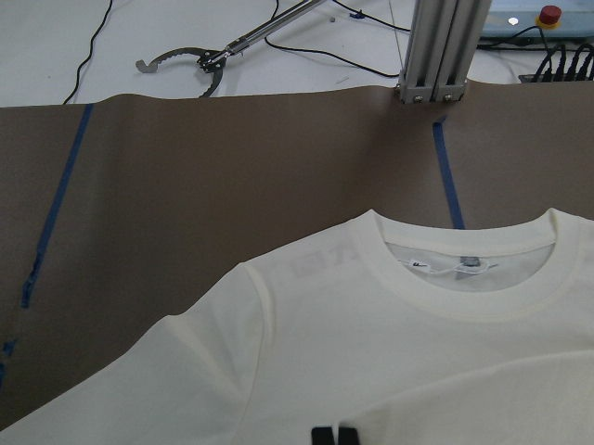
At what distance from the camera does the spot at pixel x=178, y=294 appear? Answer in cm. Answer: 38.2 cm, roughly.
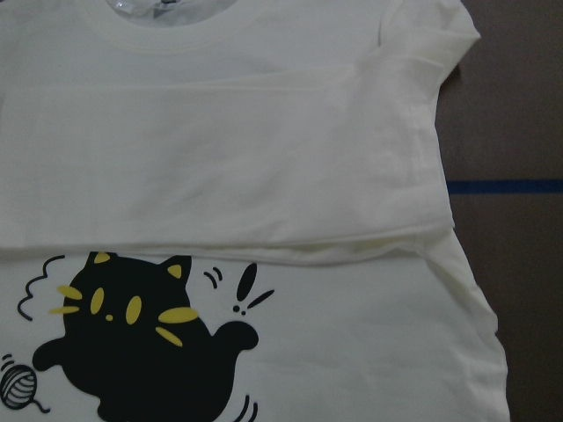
At what distance from the camera does the spot at pixel x=44, y=361 appear? Answer in cm. Answer: 28.9 cm, roughly.
